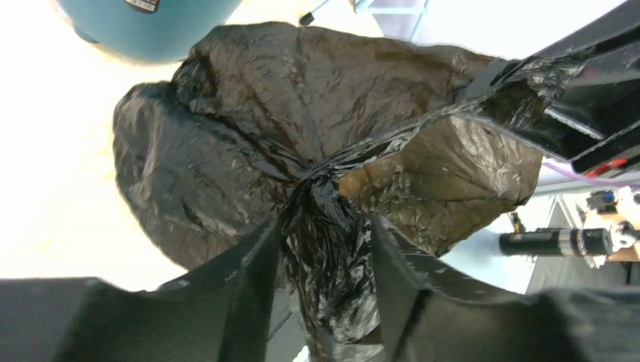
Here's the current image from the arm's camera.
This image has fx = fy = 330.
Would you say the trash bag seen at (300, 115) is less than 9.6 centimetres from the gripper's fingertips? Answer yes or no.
Yes.
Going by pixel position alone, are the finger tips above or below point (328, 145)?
Below.
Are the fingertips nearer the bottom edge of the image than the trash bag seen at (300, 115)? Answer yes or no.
Yes.
